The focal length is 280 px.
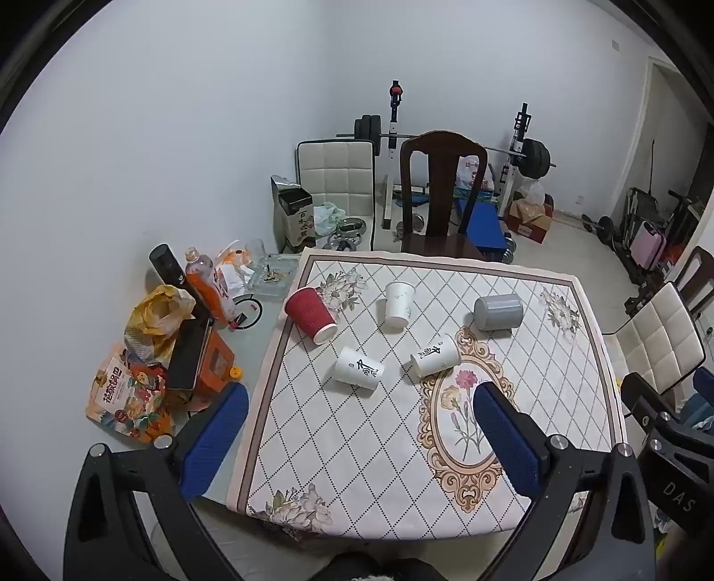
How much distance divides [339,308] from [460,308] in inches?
11.52

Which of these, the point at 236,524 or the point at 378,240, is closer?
the point at 236,524

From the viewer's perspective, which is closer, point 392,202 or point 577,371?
point 577,371

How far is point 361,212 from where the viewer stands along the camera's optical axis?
1402mm

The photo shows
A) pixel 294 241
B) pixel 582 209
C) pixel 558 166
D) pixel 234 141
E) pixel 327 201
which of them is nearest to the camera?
pixel 234 141

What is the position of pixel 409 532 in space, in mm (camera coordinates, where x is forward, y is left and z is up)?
(341, -87, -392)

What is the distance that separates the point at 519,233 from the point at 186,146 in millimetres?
2323

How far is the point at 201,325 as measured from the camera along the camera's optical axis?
480 mm

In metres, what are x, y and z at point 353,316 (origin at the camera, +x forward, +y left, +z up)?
(0.637, 0.013, -0.031)

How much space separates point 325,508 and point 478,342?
0.469m

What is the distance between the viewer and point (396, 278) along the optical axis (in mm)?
707

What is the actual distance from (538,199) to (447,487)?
2.187 metres

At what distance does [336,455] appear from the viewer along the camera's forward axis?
44.3 centimetres

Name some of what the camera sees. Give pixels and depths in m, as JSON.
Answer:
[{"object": "clutter", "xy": [147, 358], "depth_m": 0.434}]

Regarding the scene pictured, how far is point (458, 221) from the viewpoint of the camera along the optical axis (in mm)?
1684

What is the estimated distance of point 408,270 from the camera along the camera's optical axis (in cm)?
72.6

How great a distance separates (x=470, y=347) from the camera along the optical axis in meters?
0.572

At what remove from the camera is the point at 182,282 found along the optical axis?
1.636 feet
